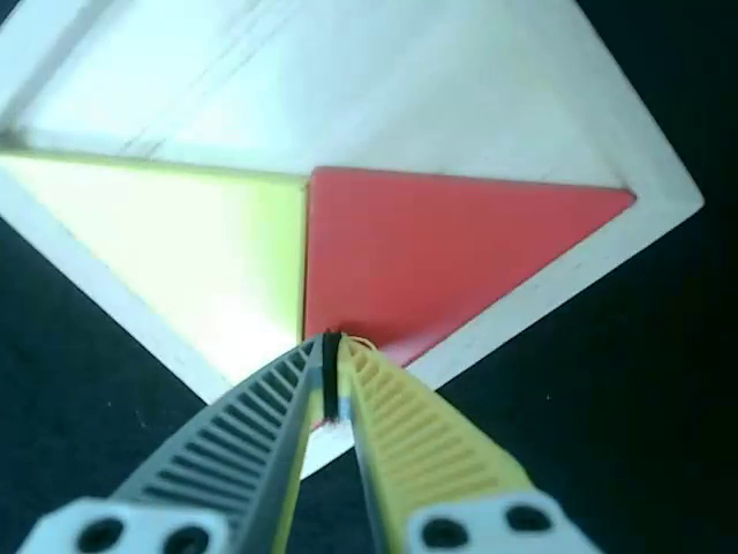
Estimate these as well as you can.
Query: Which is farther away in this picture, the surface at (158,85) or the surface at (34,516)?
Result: Between the surface at (158,85) and the surface at (34,516), the one lying at greater depth is the surface at (34,516).
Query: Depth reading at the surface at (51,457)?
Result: The estimated depth of the surface at (51,457) from the camera is 15.6 centimeters.
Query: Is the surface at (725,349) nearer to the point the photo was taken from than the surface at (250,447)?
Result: Nope
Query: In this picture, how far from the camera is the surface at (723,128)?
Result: The depth of the surface at (723,128) is 11.4 centimeters.
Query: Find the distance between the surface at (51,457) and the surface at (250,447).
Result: In the real scene, the surface at (51,457) and the surface at (250,447) are separated by 10.3 centimeters, point to point.
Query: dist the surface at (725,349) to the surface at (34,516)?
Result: The surface at (725,349) and the surface at (34,516) are 20.6 centimeters apart.
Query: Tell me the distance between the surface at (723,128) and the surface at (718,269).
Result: A straight line from the surface at (723,128) to the surface at (718,269) would be 3.3 centimeters long.
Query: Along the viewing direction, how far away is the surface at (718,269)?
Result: In camera coordinates, the surface at (718,269) has a depth of 12.5 centimeters.
